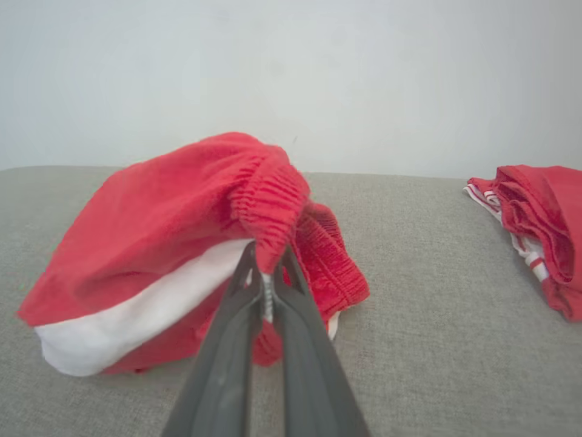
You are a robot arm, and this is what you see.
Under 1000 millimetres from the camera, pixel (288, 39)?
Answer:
Yep.
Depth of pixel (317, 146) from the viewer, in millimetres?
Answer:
549
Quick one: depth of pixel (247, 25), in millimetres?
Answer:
480
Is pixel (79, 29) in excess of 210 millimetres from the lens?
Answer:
Yep.
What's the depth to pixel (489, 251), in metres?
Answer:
0.239
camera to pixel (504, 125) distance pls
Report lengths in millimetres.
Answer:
475
